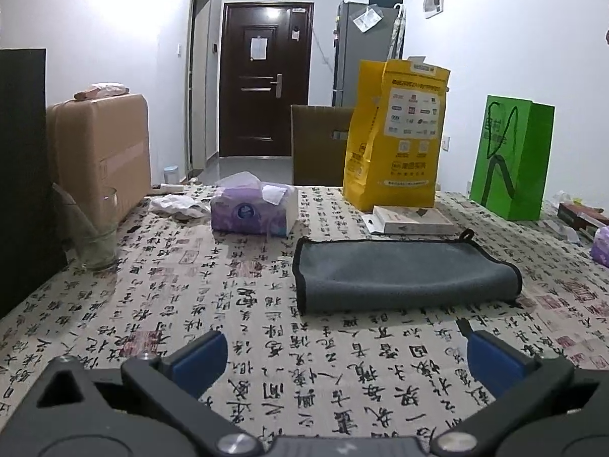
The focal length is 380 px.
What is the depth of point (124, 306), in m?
0.383
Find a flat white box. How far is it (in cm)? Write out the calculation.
Pixel: (413, 221)
Opposite edges: (372, 220), (454, 223)
Apparent span = sqrt((454 - 372)**2 + (223 - 220)**2) = 82 px
True span ~ 14.8 cm
Depth = focal length * true span / apparent span = 380 * 14.8 / 82 = 68.6 cm
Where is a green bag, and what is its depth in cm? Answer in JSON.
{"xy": [511, 158], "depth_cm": 75.4}
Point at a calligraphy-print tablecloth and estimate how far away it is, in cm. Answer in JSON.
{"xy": [270, 390], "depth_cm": 29.9}
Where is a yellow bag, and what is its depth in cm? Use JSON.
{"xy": [395, 135], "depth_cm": 68.5}
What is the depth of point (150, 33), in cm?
223.7
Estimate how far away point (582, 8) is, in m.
0.875
